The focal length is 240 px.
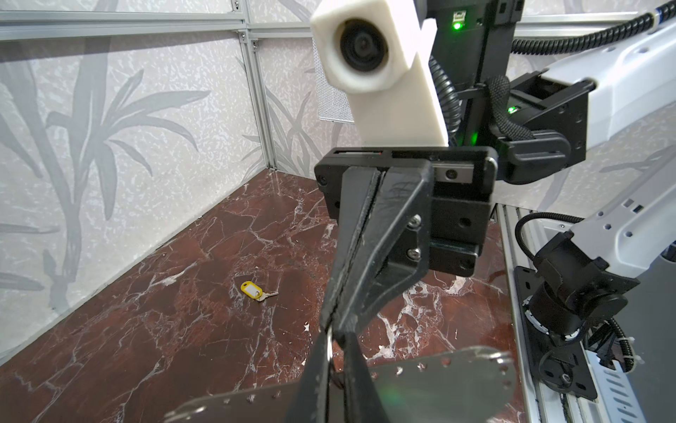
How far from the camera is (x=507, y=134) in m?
0.173

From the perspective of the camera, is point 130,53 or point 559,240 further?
point 130,53

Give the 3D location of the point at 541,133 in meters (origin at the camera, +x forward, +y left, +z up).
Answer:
(0.173, -0.150, 0.053)

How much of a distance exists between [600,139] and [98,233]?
736 millimetres

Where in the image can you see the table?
(164, 330)

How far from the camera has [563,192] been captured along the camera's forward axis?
1.864 ft

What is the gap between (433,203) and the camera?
13.6 cm

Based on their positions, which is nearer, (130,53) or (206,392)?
(206,392)

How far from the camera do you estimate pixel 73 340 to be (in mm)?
382

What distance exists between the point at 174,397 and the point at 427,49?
45.6 centimetres

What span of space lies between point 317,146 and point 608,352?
2.451 ft

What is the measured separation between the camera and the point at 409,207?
0.363 feet

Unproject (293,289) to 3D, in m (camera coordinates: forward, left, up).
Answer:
(0.447, 0.081, -0.139)

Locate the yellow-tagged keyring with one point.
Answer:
(252, 290)

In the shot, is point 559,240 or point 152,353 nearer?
point 559,240

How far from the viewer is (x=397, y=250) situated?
0.445 feet

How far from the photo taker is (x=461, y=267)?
0.140 m

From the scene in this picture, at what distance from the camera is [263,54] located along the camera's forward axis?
2.247 ft

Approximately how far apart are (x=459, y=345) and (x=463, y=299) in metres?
0.084

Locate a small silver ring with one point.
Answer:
(331, 347)
